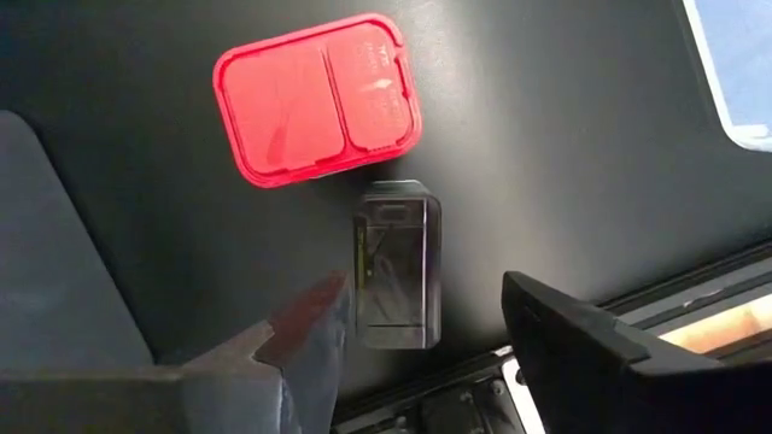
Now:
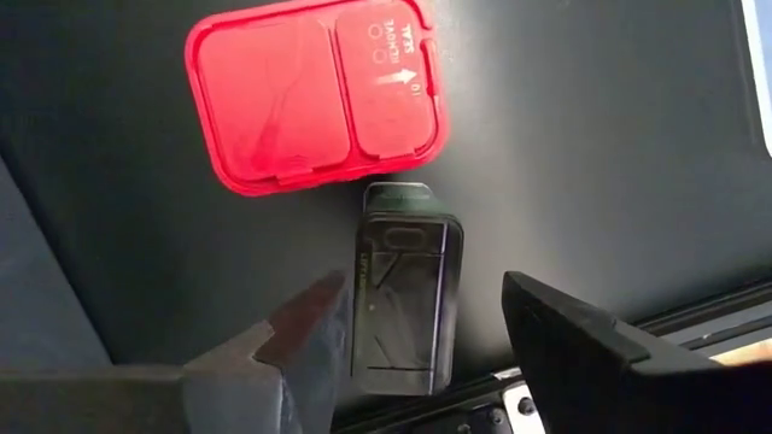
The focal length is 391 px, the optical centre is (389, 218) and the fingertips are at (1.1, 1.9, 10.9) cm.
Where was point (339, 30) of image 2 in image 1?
[330, 52]
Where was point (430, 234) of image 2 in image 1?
[413, 209]
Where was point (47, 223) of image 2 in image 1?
[95, 230]
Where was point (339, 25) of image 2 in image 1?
[330, 48]
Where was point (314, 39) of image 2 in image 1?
[311, 60]
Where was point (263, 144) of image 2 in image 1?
[275, 143]
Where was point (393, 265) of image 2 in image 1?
[385, 237]
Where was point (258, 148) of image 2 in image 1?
[272, 147]
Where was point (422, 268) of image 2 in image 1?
[409, 238]
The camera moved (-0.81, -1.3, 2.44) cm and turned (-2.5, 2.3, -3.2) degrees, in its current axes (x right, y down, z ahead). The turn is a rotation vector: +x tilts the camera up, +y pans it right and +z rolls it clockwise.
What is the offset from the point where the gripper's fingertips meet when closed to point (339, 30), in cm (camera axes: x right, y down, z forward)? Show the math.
Same point in image 1: (330, 52)
Lens distortion: small
With the camera's turn undone = (330, 52) rotated by (2.5, -2.3, 3.2) degrees = (323, 27)
Disparity in x = 323 - 339 = -16 px
Pixels from centre = 323 - 389 = -66 px
Depth = (focal length * move right - pixels from centre * move ahead) / disparity = (391 * (-0.81) - (-66) * 2.44) / (-16) = (-316.71 - (-161.04)) / (-16) = -155.67 / (-16) = 9.7 cm
Right of the camera = (x - centre x) * depth / focal length = (339 - 389) * 9.7 / 391 = -1.2 cm
Down from the camera = (y - centre y) * depth / focal length = (30 - 218) * 9.7 / 391 = -4.7 cm
From the fingertips = (right, down, depth) - fingertips = (-1.2, -4.7, 9.7) - (1.1, 1.9, 10.9) = (-2.3, -6.6, -1.2) cm
Between the fingers? no
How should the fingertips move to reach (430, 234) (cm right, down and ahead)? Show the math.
Same point in image 1: (413, 209)
Lens distortion: small
With the camera's turn undone = (413, 209) rotated by (2.5, -2.3, 3.2) degrees = (398, 193)
Disparity in y = 193 - 234 = -41 px
Pixels from centre = 193 - 218 = -25 px
Depth = (focal length * move down - pixels from centre * move ahead) / disparity = (391 * (-1.3) - (-25) * 2.44) / (-41) = (-508.3 - (-61)) / (-41) = -447.3 / (-41) = 10.9 cm
Right of the camera = (x - centre x) * depth / focal length = (430 - 389) * 10.9 / 391 = 1.1 cm
Down from the camera = (y - centre y) * depth / focal length = (234 - 218) * 10.9 / 391 = 0.4 cm
From the fingertips = (right, down, depth) - fingertips = (1.1, 0.4, 10.9) - (1.1, 1.9, 10.9) = (0.0, -1.5, 0.0) cm
Between the fingers? maybe
